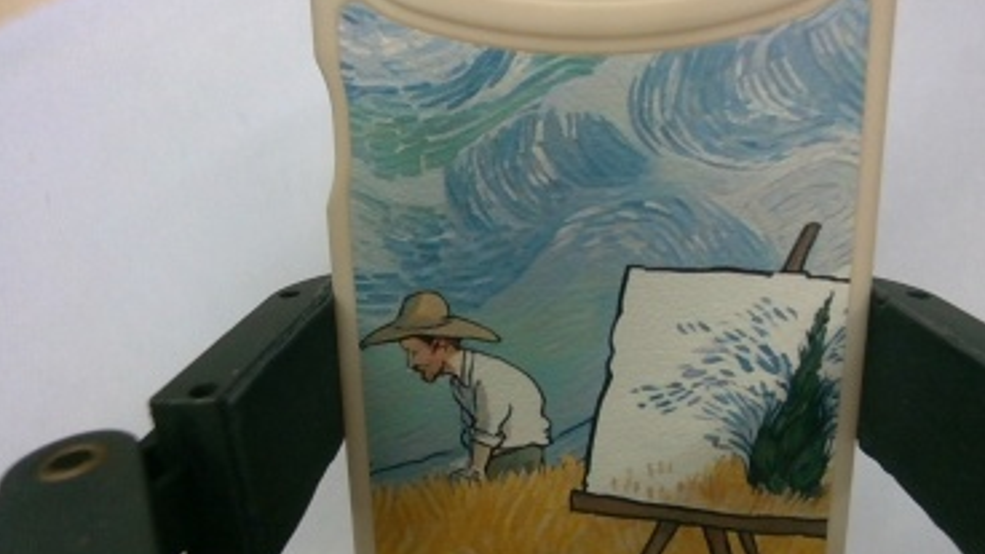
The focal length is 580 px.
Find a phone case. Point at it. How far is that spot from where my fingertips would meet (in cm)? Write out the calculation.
Where the fingertips would meet: at (595, 301), depth: about 11.4 cm
Phone case: at (611, 97), depth: about 7.2 cm
Ahead = object depth - fingertip depth = 7.2 - 11.4 = -4.2 cm
Right of the fingertips: about -0.2 cm
Down from the fingertips: about -2.8 cm
Straight-line distance = sqrt(ahead^2 + right^2 + down^2) = sqrt((-4.2)^2 + (-0.2)^2 + (-2.8)^2) = 5.1 cm
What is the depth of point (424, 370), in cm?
7.9
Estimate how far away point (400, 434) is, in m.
0.08
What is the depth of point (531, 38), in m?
0.07
